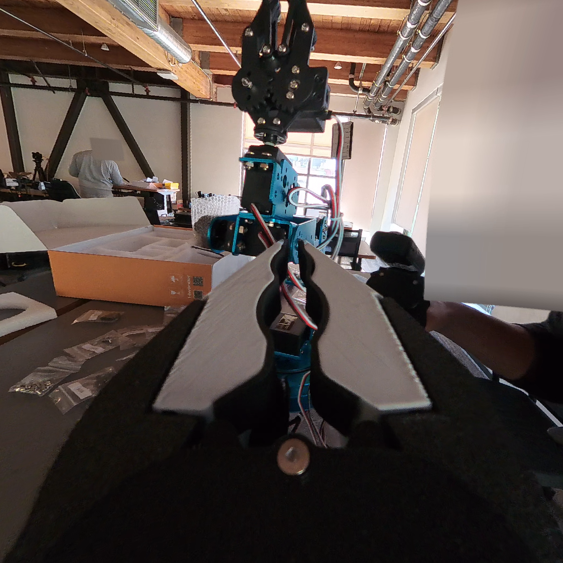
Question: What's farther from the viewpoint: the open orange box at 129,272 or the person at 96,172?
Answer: The person.

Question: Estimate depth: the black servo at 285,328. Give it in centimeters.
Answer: 28.0 cm.

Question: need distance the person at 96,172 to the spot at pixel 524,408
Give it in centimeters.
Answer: 491.8 cm.

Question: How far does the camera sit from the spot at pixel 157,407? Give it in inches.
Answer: 2.6 in.

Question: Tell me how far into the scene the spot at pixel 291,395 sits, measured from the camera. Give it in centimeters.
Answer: 24.8 cm.

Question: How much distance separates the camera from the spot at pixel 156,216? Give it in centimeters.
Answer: 228.7 cm.

